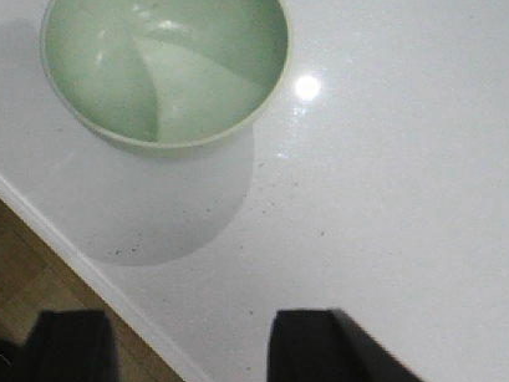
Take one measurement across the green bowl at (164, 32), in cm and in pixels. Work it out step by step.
True size ≈ 12.9 cm
Edge pixels: (41, 43), (286, 43)
Size in pixels = 286 - 41 = 245 px
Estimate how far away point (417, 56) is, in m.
0.397
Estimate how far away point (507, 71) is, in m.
0.393
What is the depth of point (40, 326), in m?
0.102
